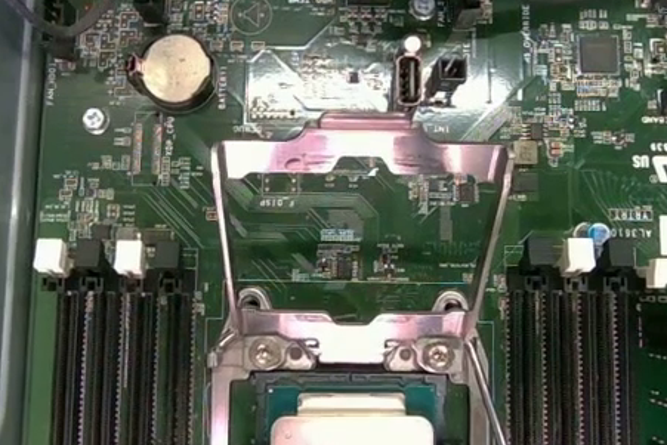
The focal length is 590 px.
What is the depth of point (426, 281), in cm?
16.5
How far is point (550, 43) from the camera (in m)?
0.172
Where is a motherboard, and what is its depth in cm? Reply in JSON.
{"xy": [274, 71], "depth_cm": 17.1}
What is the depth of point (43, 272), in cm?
15.0
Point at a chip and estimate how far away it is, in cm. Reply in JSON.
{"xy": [599, 56], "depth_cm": 17.1}
